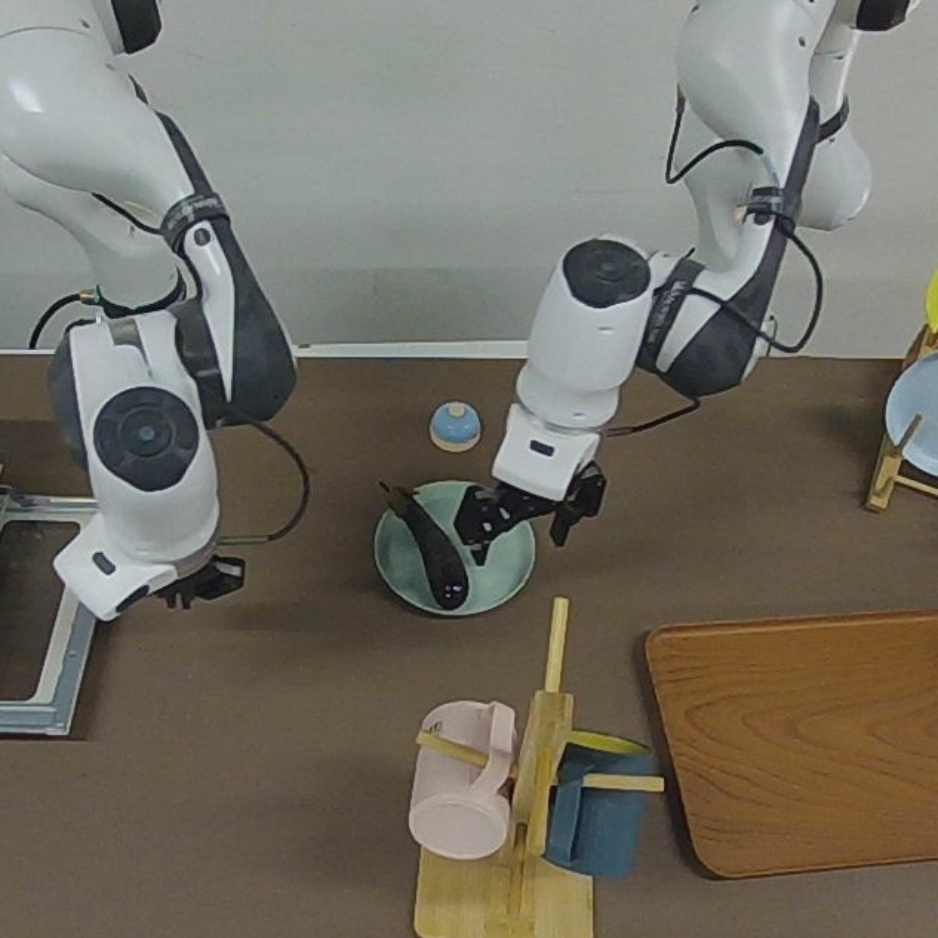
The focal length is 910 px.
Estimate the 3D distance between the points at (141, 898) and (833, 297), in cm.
180.7
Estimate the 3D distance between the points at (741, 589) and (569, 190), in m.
1.025
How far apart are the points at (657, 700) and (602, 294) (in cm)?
45.2
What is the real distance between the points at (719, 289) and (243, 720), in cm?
61.0
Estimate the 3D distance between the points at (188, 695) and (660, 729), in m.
0.488
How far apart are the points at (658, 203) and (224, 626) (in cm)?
128.2
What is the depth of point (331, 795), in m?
0.891
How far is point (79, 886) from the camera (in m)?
0.838
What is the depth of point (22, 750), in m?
0.909
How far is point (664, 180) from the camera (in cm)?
175.7
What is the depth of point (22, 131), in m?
0.674
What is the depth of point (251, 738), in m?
0.922
